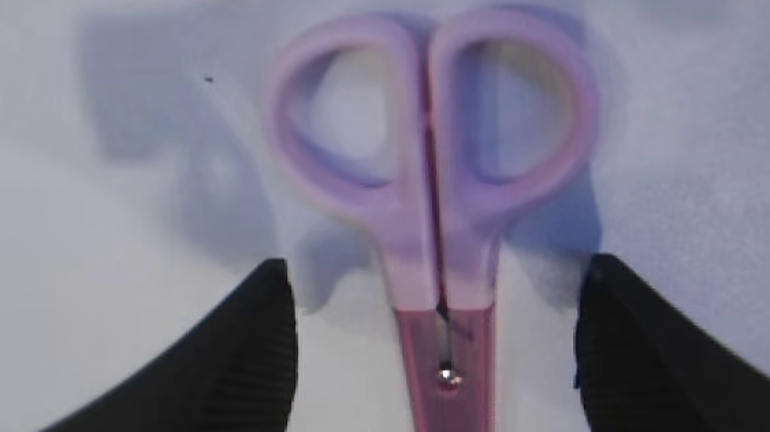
In the wrist camera image, does the gripper need to move up or down to point straight at the pink scissors?
up

